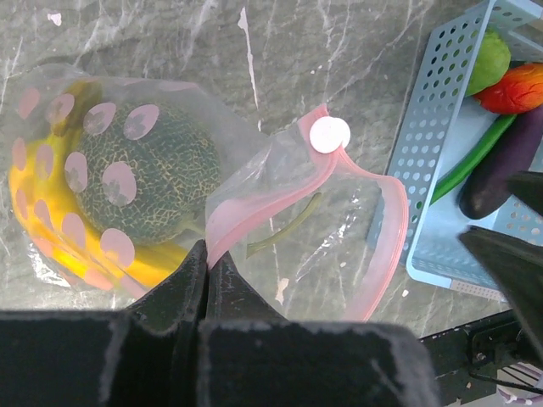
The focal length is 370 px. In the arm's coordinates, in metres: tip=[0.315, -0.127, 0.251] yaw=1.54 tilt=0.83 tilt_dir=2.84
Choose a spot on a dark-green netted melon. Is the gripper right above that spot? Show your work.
Dark-green netted melon: at (125, 150)
Going straight down, the gripper lands at: (158, 199)
Gap right in the picture ≈ -0.033 m
Gap up in the picture ≈ 0.044 m
Picture right, in the arm's axes = (cos(yaw), sin(yaw)) = (cos(1.54), sin(1.54)) = (0.031, 1.000)
Picture up, in the arm's axes = (-sin(yaw), cos(yaw)) = (-1.000, 0.031)
Move = gap right * picture right + gap up * picture up = -0.033 * (0.031, 1.000) + 0.044 * (-1.000, 0.031) = (-0.045, -0.032) m
Goal = tip + move = (0.315, -0.127) + (-0.045, -0.032) = (0.270, -0.159) m
Distance to move = sqrt((-0.045)^2 + (-0.032)^2) = 0.055 m
Lined up (within 0.02 m)? 0.055 >= 0.02, so no
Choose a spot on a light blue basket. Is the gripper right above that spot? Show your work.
Light blue basket: at (445, 125)
Going straight down, the gripper lands at: (158, 199)
Gap right in the picture ≈ 0.274 m
Gap up in the picture ≈ 0.078 m
Picture right, in the arm's axes = (cos(yaw), sin(yaw)) = (cos(1.54), sin(1.54)) = (0.031, 1.000)
Picture up, in the arm's axes = (-sin(yaw), cos(yaw)) = (-1.000, 0.031)
Move = gap right * picture right + gap up * picture up = 0.274 * (0.031, 1.000) + 0.078 * (-1.000, 0.031) = (-0.070, 0.276) m
Goal = tip + move = (0.315, -0.127) + (-0.070, 0.276) = (0.245, 0.149) m
Distance to move = sqrt((-0.070)^2 + 0.276^2) = 0.285 m
Lined up (within 0.02 m)? 0.285 >= 0.02, so no
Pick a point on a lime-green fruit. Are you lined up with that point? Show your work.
Lime-green fruit: at (495, 54)
Going straight down, the gripper lands at: (158, 199)
Gap right in the picture ≈ 0.331 m
Gap up in the picture ≈ 0.151 m
Picture right, in the arm's axes = (cos(yaw), sin(yaw)) = (cos(1.54), sin(1.54)) = (0.031, 1.000)
Picture up, in the arm's axes = (-sin(yaw), cos(yaw)) = (-1.000, 0.031)
Move = gap right * picture right + gap up * picture up = 0.331 * (0.031, 1.000) + 0.151 * (-1.000, 0.031) = (-0.141, 0.336) m
Goal = tip + move = (0.315, -0.127) + (-0.141, 0.336) = (0.174, 0.209) m
Distance to move = sqrt((-0.141)^2 + 0.336^2) = 0.364 m
Lined up (within 0.02 m)? 0.364 >= 0.02, so no
